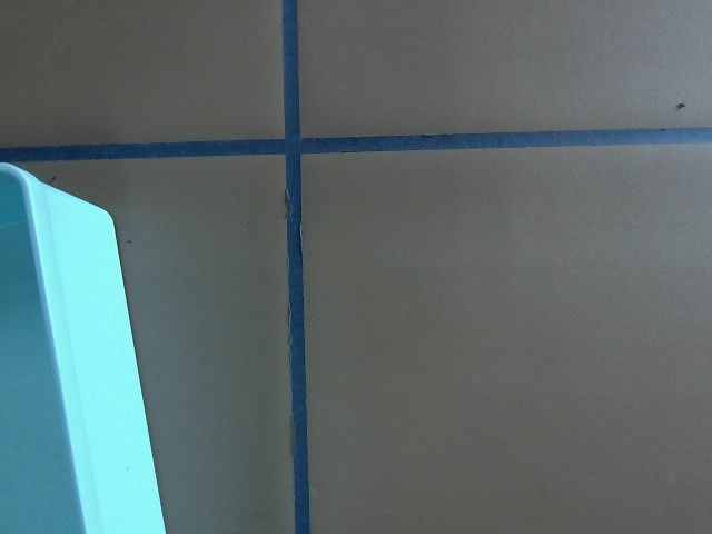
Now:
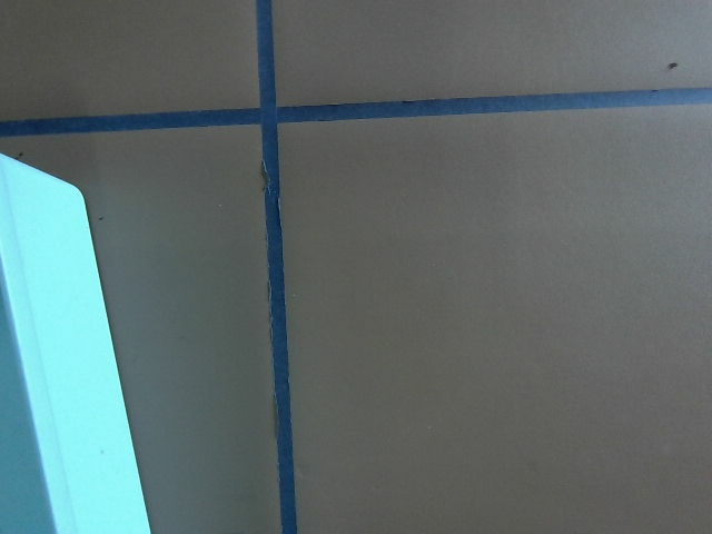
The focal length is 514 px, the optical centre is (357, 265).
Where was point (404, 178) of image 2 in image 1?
[421, 208]
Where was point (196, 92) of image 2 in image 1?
[223, 123]
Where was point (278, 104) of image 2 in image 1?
[302, 135]
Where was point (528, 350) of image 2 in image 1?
[539, 377]
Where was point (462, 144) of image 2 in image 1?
[477, 177]
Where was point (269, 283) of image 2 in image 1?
[289, 306]
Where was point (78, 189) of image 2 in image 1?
[108, 214]
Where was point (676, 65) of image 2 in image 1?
[684, 105]
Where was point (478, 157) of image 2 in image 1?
[493, 190]
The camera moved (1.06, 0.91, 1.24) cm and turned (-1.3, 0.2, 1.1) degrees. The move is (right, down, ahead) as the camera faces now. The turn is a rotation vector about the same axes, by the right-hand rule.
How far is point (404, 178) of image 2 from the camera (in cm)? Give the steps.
In image 1: (421, 208)
Lens distortion: small
With the camera's turn undone = (421, 208) rotated by (1.3, -0.2, -1.1) degrees = (418, 195)
Disparity in y = 195 - 178 = 17 px
Pixels from centre = 195 - 265 = -70 px
Depth = (focal length * move down - pixels from centre * move ahead) / disparity = (514 * 0.91 - (-70) * 1.24) / 17 = (467.74 - (-86.8)) / 17 = 554.54 / 17 = 32.6 cm
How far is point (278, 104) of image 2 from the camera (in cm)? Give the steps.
In image 1: (302, 135)
Lens distortion: small
With the camera's turn undone = (302, 135) rotated by (1.3, -0.2, -1.1) degrees = (297, 124)
Disparity in y = 124 - 104 = 20 px
Pixels from centre = 124 - 265 = -141 px
Depth = (focal length * move down - pixels from centre * move ahead) / disparity = (514 * 0.91 - (-141) * 1.24) / 20 = (467.74 - (-174.84)) / 20 = 642.58 / 20 = 32.1 cm
